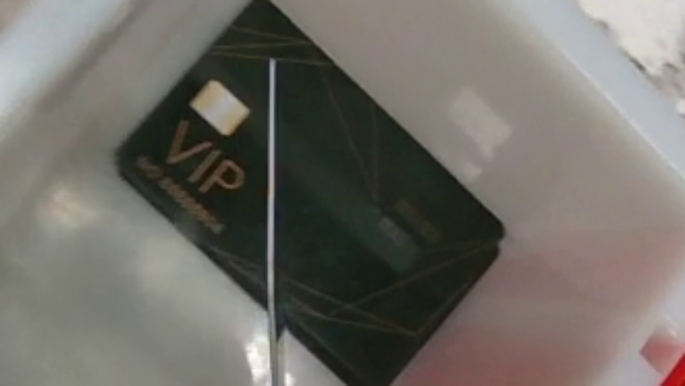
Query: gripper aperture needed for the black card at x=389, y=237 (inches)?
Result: roughly 2.1in
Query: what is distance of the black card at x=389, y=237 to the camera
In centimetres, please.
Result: roughly 22.2cm
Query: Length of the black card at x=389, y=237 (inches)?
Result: roughly 3.4in
